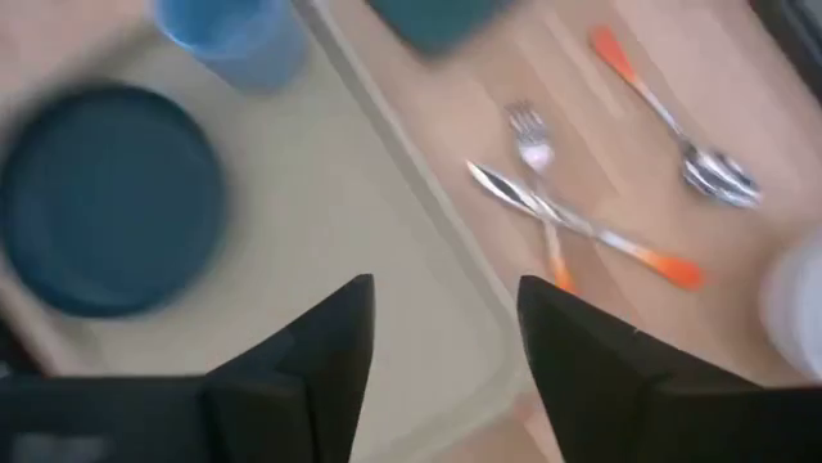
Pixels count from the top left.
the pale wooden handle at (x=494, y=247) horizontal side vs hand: not in view
